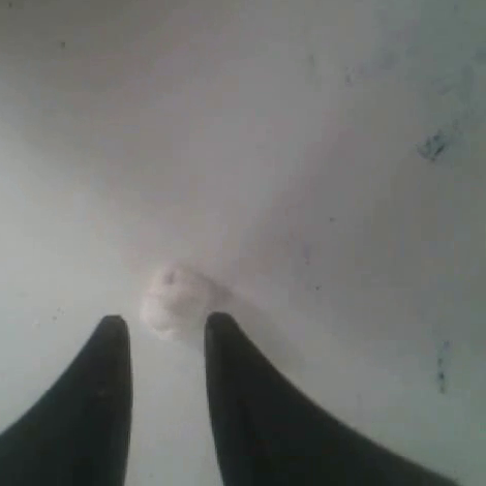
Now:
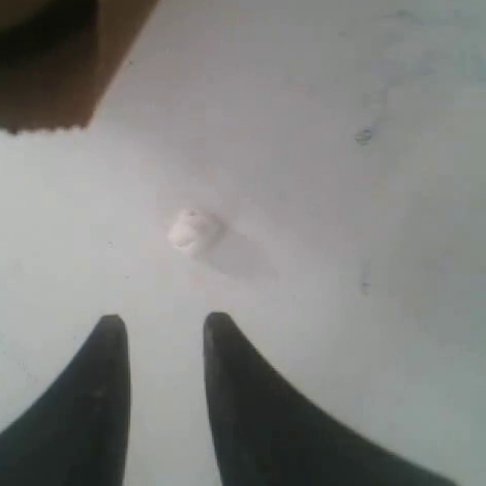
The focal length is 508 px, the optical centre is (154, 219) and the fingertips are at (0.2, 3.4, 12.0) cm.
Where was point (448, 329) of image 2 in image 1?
out of view
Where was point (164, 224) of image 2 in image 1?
[133, 292]
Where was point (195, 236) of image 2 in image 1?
[176, 319]
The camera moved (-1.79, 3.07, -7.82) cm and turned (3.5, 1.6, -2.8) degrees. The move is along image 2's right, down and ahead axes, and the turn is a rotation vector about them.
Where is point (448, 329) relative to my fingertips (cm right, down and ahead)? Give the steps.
Match in image 1: out of view, so can't triangulate
Depth by eye ≈ 23.4 cm
Right of the camera ≈ 13.3 cm
Down from the camera ≈ 5.0 cm
From the fingertips = (right, down, depth) − fingertips = (13.3, 5.0, 23.4) − (0.2, 3.4, 12.0) = (13.1, 1.6, 11.4) cm
Between the fingers? no
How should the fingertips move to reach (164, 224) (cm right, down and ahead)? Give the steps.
Match in image 1: (133, 292)
Lens distortion: small
With the camera's turn undone = (133, 292) rotated by (-3.5, -1.6, 2.8) degrees = (114, 323)
Shift in y = 323 − 224 = 99 px
Pixels from centre = 323 − 219 = 104 px
Depth = (focal length × move down − pixels from centre × move ahead) / shift = (508 × 3.07 − 104 × (-7.82)) / 99 = (1559.56 − (-813.28)) / 99 = 2372.84 / 99 = 24.0 cm
Right of the camera = (x − centre x) × depth / focal length = (164 − 154) × 24.0 / 508 = 0.5 cm
Down from the camera = (y − centre y) × depth / focal length = (224 − 219) × 24.0 / 508 = 0.2 cm
From the fingertips = (right, down, depth) − fingertips = (0.5, 0.2, 24.0) − (0.2, 3.4, 12.0) = (0.3, -3.2, 12.0) cm
Between the fingers? no
